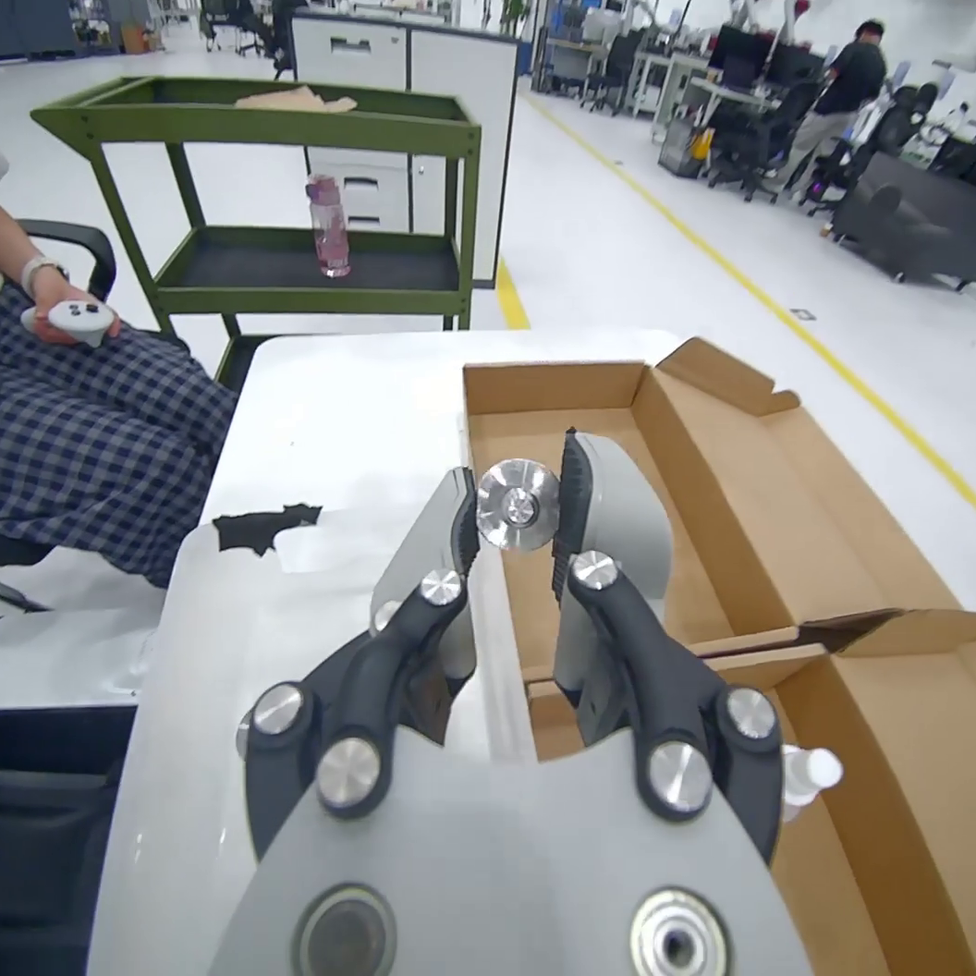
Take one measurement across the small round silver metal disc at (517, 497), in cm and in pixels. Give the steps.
Real size: about 2.7 cm
Opposite edges: (517, 458), (517, 549)
Size in the image = 549 - 458 = 91 px
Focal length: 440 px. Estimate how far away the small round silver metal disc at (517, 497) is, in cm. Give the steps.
Depth = focal length * real size / size in the image = 440 * 2.7 / 91 = 13.1 cm
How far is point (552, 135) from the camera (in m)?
4.365
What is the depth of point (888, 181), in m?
2.954
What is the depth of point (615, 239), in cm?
264.8
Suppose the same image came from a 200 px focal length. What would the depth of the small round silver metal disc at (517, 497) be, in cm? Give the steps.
Depth = focal length * real size / size in the image = 200 * 2.7 / 91 = 5.9 cm
